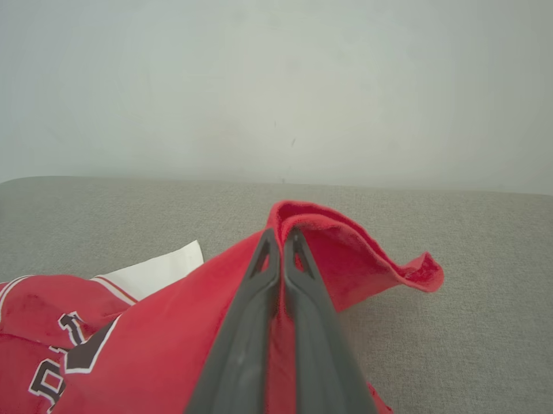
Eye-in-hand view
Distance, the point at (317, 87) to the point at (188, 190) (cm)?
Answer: Somewhere around 25.1 cm.
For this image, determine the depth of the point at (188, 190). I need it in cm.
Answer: Close to 37.3 cm.
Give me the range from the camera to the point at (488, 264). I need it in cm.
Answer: Its depth is about 25.7 cm.
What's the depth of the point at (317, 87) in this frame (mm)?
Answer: Somewhere near 437 mm.
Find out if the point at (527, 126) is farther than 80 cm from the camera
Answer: no
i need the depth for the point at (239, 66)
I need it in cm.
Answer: It's about 44.3 cm away.
